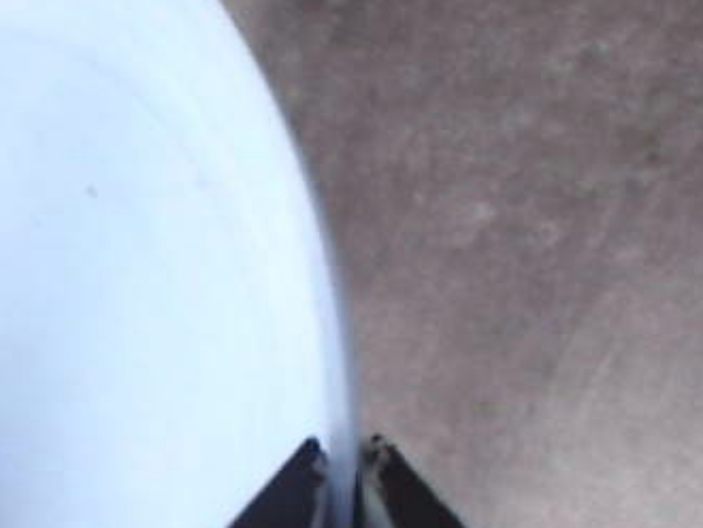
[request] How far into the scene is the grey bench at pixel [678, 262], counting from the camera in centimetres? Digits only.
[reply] 30.2
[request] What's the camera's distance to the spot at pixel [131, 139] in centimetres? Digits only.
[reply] 17.1
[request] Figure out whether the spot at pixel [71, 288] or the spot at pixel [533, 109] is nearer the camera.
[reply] spot at pixel [71, 288]
